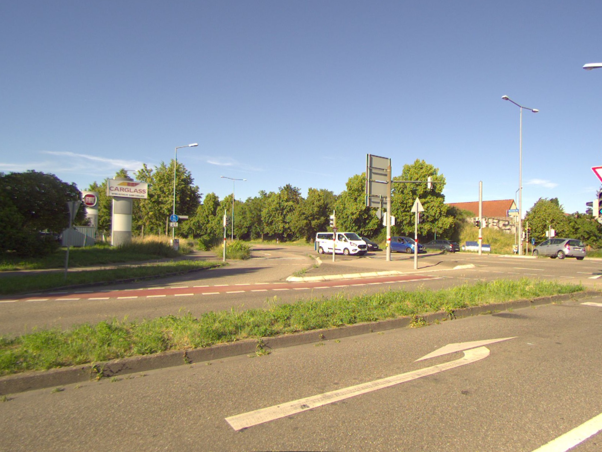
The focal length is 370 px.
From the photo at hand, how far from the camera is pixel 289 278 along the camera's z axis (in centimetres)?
1427

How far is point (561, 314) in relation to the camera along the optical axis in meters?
7.26

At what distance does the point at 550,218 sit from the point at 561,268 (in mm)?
38768

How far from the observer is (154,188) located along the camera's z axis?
34.5 meters

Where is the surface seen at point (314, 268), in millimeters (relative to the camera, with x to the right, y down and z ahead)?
(605, 1838, 16794)

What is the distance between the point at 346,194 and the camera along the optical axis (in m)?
63.6

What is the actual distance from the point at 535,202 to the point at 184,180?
154 ft

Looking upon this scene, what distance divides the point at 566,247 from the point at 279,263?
22.1m

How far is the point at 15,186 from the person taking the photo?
19359mm

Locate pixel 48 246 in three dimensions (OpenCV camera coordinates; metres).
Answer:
(-13.11, 1.05, 19.06)

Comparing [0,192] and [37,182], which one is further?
[37,182]

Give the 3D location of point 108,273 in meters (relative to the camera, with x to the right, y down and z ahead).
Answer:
(-7.15, 1.68, 13.66)

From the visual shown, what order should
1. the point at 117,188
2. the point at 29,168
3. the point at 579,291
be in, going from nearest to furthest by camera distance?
the point at 579,291
the point at 29,168
the point at 117,188

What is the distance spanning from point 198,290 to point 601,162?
14494 millimetres

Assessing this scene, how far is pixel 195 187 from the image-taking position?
35.1m

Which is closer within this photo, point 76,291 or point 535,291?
point 535,291

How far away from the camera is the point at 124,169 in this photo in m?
51.9

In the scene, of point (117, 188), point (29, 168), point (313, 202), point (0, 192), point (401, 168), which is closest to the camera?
point (0, 192)

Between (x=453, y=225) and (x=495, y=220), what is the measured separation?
700 cm

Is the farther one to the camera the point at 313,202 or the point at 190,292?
the point at 313,202

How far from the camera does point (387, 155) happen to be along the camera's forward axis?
26.1 m

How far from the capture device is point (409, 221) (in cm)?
5352

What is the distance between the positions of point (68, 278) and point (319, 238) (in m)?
23.3
